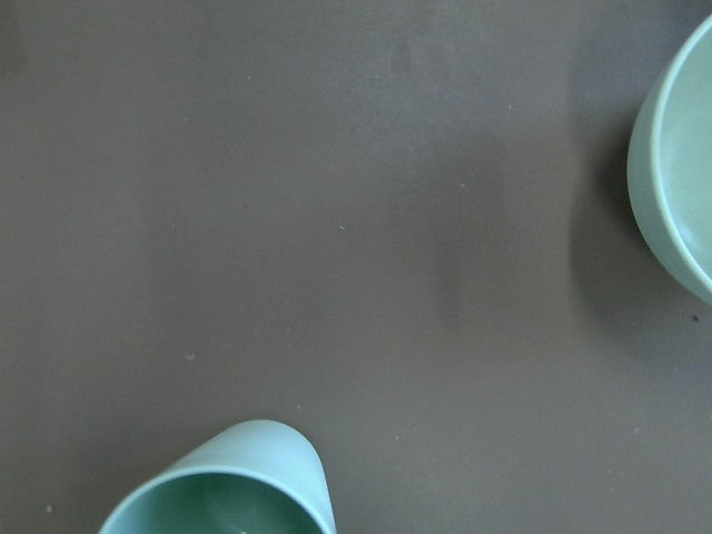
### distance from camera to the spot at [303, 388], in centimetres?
23 centimetres

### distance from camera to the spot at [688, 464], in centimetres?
23 centimetres

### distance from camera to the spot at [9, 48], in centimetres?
23 centimetres

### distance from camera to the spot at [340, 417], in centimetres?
23 centimetres

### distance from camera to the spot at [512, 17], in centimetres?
23 centimetres

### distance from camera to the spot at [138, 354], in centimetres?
23 centimetres

